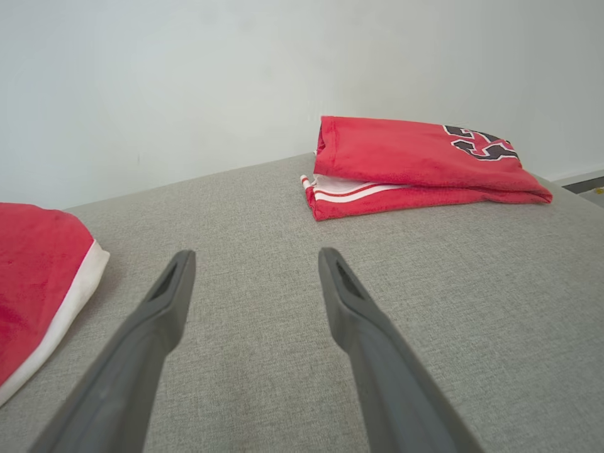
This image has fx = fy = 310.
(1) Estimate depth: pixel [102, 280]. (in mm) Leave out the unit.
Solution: 242
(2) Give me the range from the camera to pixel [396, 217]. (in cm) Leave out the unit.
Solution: 28.4
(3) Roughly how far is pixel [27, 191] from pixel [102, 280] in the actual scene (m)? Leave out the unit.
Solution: 0.481
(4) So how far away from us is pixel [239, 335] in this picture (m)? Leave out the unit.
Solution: 0.194
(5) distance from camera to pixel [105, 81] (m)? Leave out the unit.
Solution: 0.482
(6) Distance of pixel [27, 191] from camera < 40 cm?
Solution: Nope
